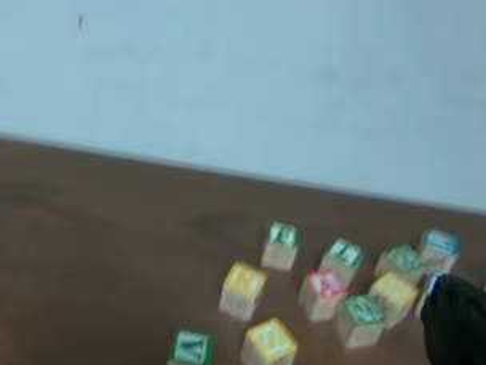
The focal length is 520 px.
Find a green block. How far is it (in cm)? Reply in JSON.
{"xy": [192, 343], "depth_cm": 39.8}
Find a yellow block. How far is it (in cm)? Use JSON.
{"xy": [274, 343], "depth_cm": 40.4}
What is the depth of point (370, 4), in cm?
51.8
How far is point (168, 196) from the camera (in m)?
0.597
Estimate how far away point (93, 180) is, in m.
0.612
